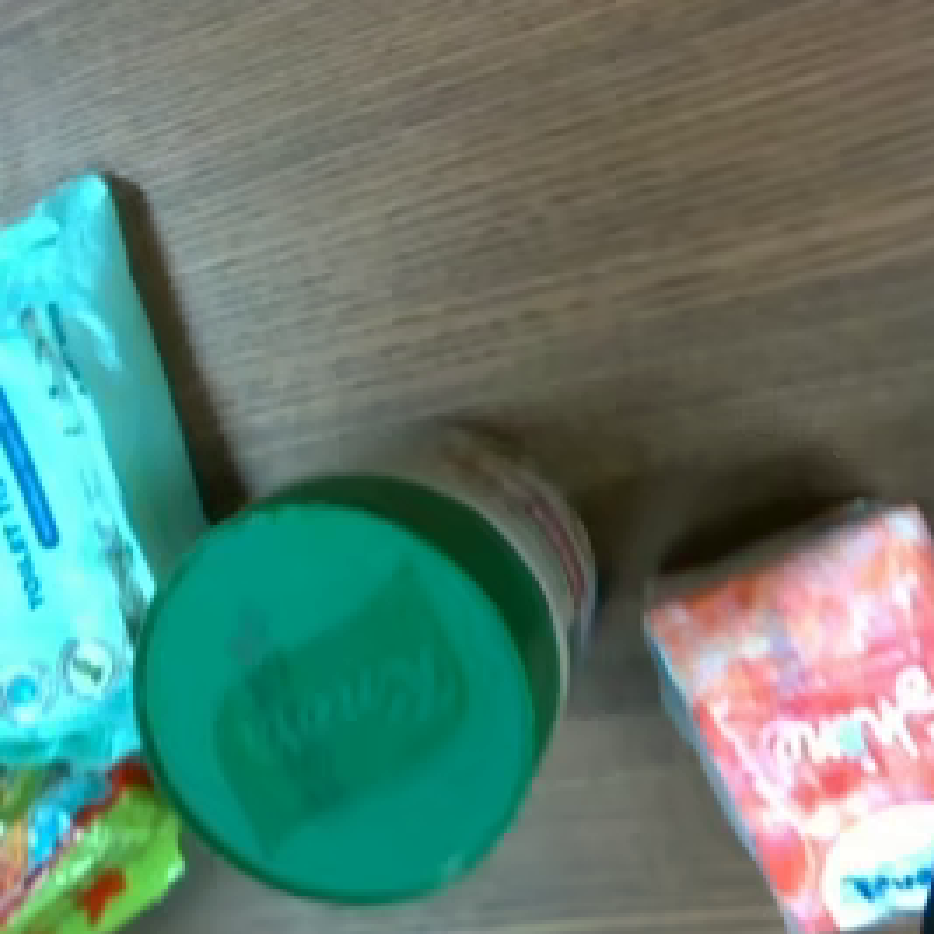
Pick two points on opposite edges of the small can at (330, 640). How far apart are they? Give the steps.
True size ≈ 6.3 cm
Edges: (177, 569), (548, 741)
Size in pixels = √((548 - 177)² + (741 - 569)²) = 409 px
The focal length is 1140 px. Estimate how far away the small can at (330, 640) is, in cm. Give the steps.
Depth = focal length × true size / size in pixels = 1140 × 6.3 / 409 = 17.6 cm
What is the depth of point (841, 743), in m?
0.205
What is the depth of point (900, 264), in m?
0.217
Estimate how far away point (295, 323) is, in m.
0.255
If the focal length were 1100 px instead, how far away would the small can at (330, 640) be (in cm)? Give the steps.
Depth = focal length × true size / size in pixels = 1100 × 6.3 / 409 = 16.9 cm
